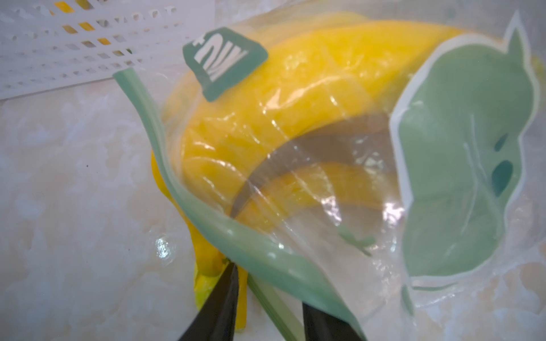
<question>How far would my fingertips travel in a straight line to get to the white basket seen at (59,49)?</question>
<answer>Roughly 206 millimeters.</answer>
